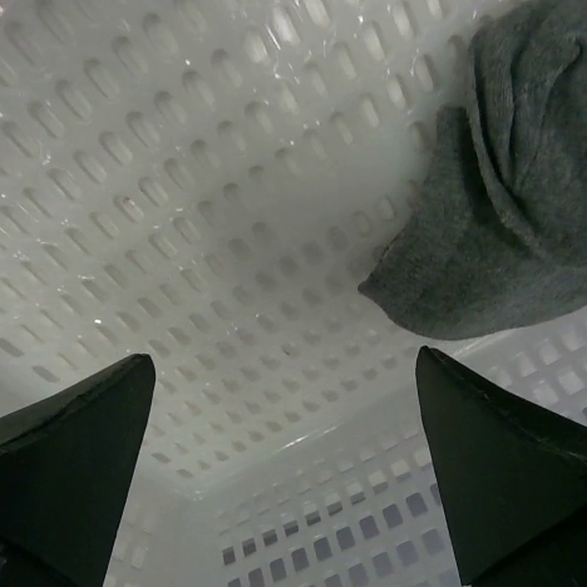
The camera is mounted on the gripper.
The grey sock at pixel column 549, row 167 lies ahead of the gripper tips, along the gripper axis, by three centimetres.
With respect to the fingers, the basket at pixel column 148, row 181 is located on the left.
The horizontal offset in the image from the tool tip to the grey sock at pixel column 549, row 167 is seven centimetres right.
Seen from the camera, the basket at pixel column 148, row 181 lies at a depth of fifteen centimetres.
